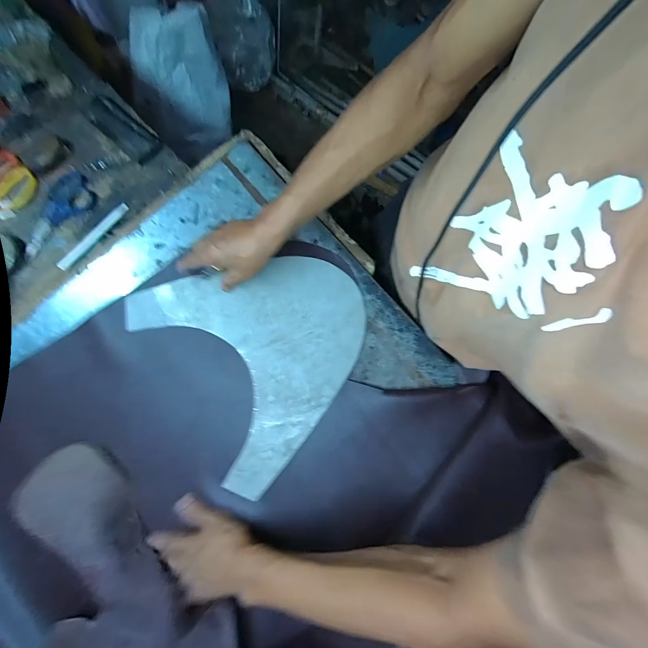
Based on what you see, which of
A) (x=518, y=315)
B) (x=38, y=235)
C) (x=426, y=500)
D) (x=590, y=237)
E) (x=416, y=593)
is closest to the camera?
(x=590, y=237)

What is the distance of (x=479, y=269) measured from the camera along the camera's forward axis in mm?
283

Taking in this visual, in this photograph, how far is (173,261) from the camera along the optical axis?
48.4cm

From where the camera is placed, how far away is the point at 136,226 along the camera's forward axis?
49.5 centimetres

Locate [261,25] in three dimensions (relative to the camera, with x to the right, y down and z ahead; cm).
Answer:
(-25.1, -119.5, 125.7)

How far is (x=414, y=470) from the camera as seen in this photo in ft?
1.44

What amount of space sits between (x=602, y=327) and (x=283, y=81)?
1.74 m

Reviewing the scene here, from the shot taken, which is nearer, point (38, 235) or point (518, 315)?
point (518, 315)

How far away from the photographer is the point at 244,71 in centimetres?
132.7

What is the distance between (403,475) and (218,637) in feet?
1.03

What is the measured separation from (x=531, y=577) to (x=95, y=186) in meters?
0.73

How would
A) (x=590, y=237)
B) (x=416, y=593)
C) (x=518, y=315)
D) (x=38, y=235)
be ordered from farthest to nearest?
1. (x=38, y=235)
2. (x=416, y=593)
3. (x=518, y=315)
4. (x=590, y=237)

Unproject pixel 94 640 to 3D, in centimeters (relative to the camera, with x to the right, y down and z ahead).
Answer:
(-28.6, 39.4, 39.0)

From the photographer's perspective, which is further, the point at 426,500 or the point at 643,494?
the point at 426,500

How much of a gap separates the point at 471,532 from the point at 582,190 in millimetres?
390

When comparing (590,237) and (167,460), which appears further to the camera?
(167,460)

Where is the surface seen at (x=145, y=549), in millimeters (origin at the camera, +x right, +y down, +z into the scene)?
(-229, 288, 402)

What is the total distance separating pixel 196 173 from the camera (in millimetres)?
511

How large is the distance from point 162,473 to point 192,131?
107.4cm

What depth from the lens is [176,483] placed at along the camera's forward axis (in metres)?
0.44

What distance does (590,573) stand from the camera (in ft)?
0.58

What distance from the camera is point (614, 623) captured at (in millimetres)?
169

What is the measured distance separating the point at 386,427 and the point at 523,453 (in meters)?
0.18
